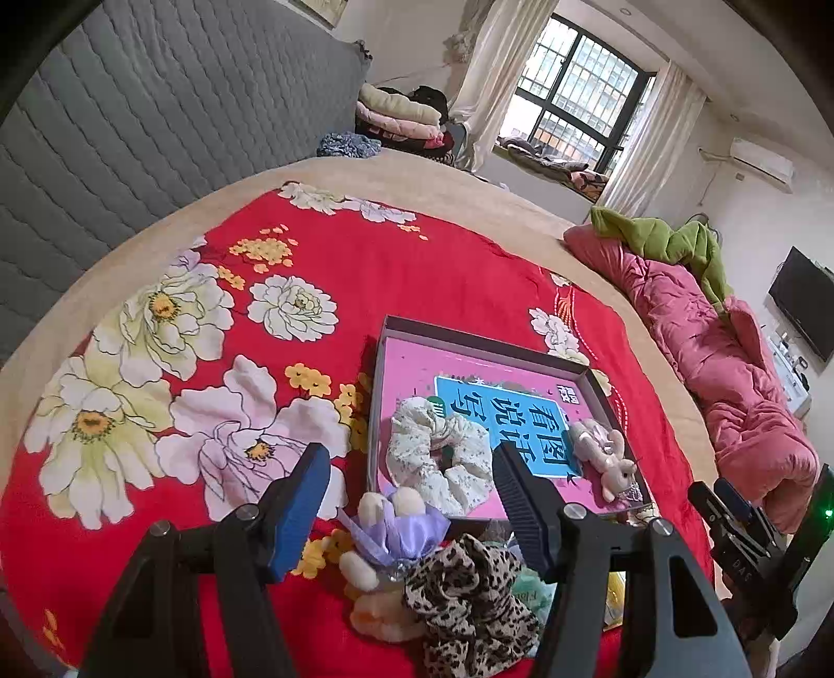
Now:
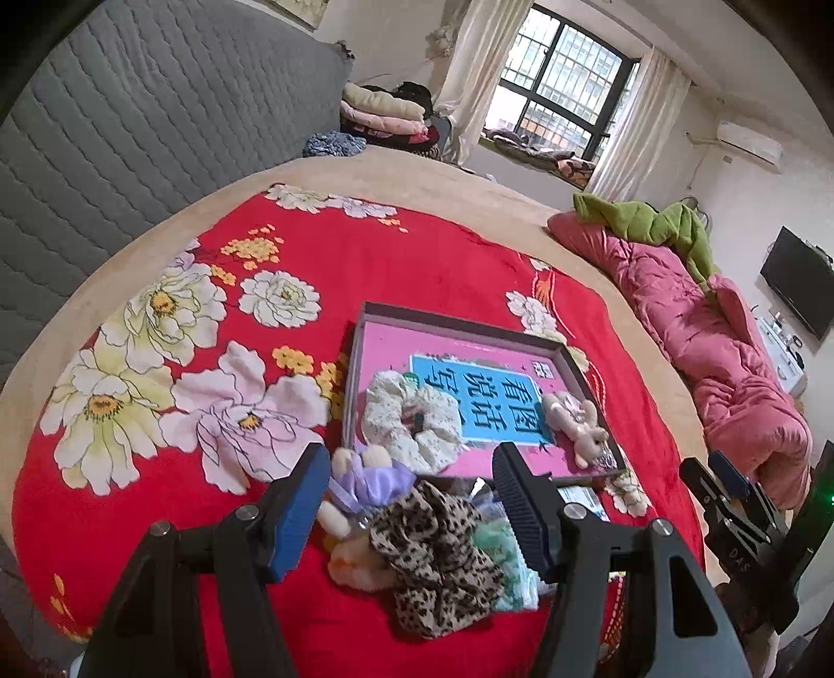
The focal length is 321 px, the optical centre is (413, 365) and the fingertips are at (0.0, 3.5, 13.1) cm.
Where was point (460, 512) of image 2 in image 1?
[503, 566]
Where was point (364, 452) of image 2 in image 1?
[394, 495]
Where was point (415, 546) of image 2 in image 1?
[454, 603]
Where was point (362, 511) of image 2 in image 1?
[393, 564]
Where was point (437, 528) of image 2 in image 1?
[478, 583]
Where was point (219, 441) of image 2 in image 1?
[225, 474]
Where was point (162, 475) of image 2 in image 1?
[159, 508]
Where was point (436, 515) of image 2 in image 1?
[478, 570]
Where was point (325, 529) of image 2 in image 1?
[348, 580]
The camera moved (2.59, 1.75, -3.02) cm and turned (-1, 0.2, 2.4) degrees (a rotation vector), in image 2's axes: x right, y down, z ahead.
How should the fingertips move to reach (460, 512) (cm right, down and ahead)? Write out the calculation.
Match in image 1: (503, 566)
Lens distortion: too large to triangulate
Estimated depth ≈ 18.4 cm
Right of the camera ≈ 2.9 cm
Down from the camera ≈ 9.2 cm
From the fingertips = (right, down, depth) - fingertips = (2.9, 9.2, 18.4) - (0.0, 3.5, 13.1) = (2.9, 5.7, 5.3) cm
Would closing now pinch that exact spot? no
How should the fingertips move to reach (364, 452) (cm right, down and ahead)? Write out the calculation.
Match in image 1: (394, 495)
Lens distortion: too large to triangulate
Estimated depth ≈ 22.0 cm
Right of the camera ≈ -3.5 cm
Down from the camera ≈ 6.2 cm
From the fingertips = (right, down, depth) - fingertips = (-3.5, 6.2, 22.0) - (0.0, 3.5, 13.1) = (-3.5, 2.7, 8.9) cm
Would closing now pinch that exact spot? no
